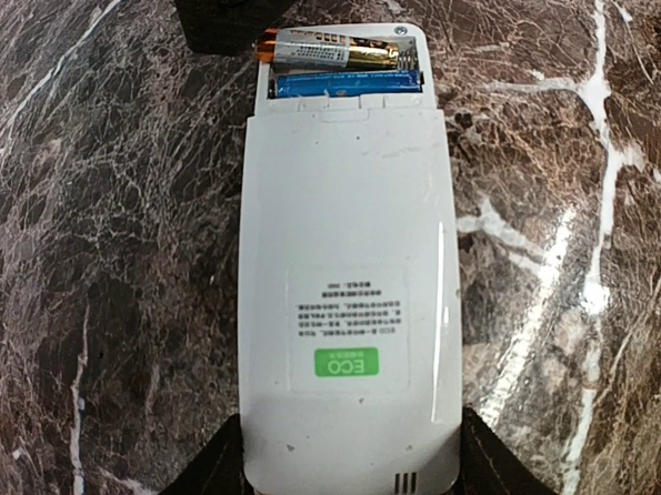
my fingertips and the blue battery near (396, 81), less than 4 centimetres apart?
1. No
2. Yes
1
